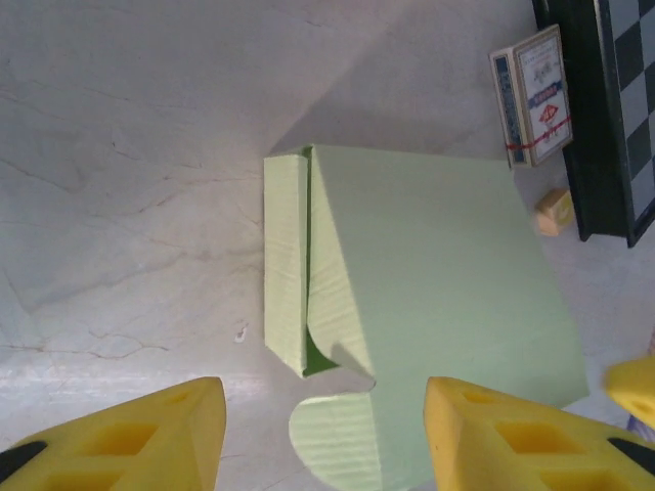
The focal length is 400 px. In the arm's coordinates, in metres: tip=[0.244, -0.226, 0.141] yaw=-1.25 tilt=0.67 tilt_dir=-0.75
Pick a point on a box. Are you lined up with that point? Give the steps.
Box: pixel (528, 69)
Where the gripper would land, going straight down: (178, 289)
Gap right in the picture ~ 0.237 m
Gap up in the picture ~ 0.128 m
Picture right, in the arm's axes = (cos(yaw), sin(yaw)) = (cos(-1.25), sin(-1.25)) = (0.315, -0.949)
Picture up, in the arm's axes = (-sin(yaw), cos(yaw)) = (0.949, 0.315)
Move = gap right * picture right + gap up * picture up = 0.237 * (0.315, -0.949) + 0.128 * (0.949, 0.315) = (0.196, -0.185) m
Target = tip + move = (0.244, -0.226) + (0.196, -0.185) = (0.440, -0.411) m
Distance to move = sqrt(0.196**2 + (-0.185)**2) = 0.270 m
Lined up (within 0.02 m)? 0.270 >= 0.02, so no
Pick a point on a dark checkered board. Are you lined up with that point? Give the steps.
Dark checkered board: pixel (632, 84)
Where the gripper would land, going straight down: (178, 289)
Gap right in the picture ~ 0.342 m
Gap up in the picture ~ 0.126 m
Picture right, in the arm's axes = (cos(yaw), sin(yaw)) = (cos(-1.25), sin(-1.25)) = (0.315, -0.949)
Picture up, in the arm's axes = (-sin(yaw), cos(yaw)) = (0.949, 0.315)
Move = gap right * picture right + gap up * picture up = 0.342 * (0.315, -0.949) + 0.126 * (0.949, 0.315) = (0.227, -0.285) m
Target = tip + move = (0.244, -0.226) + (0.227, -0.285) = (0.471, -0.511) m
Distance to move = sqrt(0.227**2 + (-0.285)**2) = 0.364 m
Lined up (within 0.02 m)? 0.364 >= 0.02, so no
